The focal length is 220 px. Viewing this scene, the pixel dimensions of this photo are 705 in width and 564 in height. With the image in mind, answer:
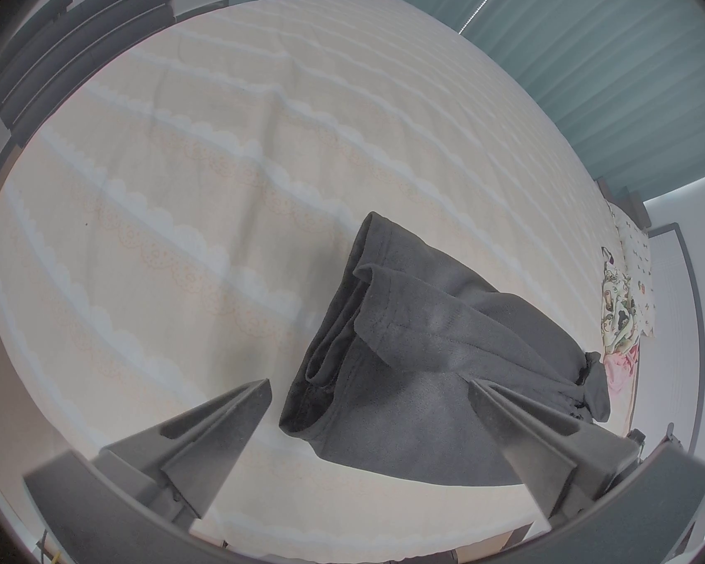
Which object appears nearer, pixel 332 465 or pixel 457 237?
pixel 332 465

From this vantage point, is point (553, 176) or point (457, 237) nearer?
point (457, 237)

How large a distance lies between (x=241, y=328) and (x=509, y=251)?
0.274 metres

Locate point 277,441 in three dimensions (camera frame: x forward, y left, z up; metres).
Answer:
(0.111, 0.048, -0.098)

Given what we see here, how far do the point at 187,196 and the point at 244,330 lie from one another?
0.100 meters

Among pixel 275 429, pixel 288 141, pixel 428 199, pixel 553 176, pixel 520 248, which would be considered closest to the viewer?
pixel 275 429

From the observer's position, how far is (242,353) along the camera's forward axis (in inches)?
4.62

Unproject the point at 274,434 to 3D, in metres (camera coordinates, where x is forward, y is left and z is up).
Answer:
(0.112, 0.049, -0.093)

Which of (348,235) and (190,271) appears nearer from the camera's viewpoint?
(190,271)

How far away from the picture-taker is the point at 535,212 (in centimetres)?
26.4

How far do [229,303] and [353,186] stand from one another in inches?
4.85

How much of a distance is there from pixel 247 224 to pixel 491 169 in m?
0.305

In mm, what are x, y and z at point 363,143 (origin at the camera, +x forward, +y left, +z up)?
(176, -8, 126)

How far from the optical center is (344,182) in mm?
161

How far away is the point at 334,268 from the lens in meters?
0.145

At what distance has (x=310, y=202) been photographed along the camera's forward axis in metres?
0.149

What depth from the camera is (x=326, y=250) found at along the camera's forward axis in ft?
0.479

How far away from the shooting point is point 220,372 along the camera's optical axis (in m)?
0.111

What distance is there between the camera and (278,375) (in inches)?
4.77

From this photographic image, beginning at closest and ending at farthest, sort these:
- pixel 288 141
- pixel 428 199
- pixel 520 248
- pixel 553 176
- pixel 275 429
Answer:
1. pixel 275 429
2. pixel 288 141
3. pixel 428 199
4. pixel 520 248
5. pixel 553 176

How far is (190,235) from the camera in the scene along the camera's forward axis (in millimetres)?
119

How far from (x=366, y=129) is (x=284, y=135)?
0.259 feet

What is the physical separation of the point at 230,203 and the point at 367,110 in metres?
0.169
